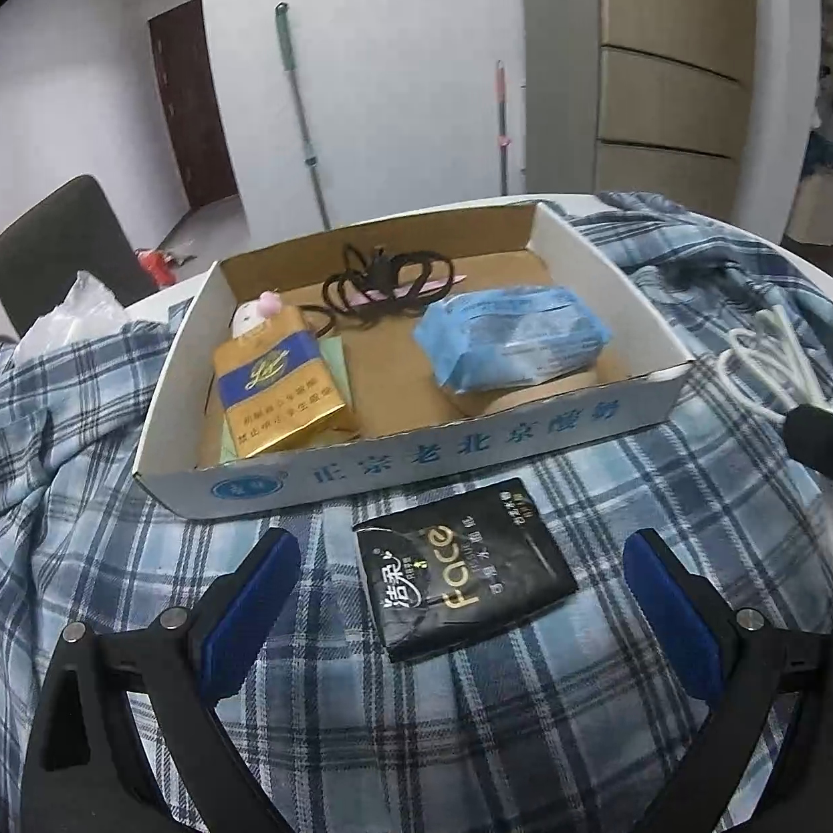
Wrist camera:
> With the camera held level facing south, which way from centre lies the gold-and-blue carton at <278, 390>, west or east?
east
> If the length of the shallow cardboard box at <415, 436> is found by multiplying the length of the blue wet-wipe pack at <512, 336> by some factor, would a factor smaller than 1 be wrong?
yes
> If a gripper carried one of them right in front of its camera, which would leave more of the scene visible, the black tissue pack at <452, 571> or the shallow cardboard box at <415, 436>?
the black tissue pack
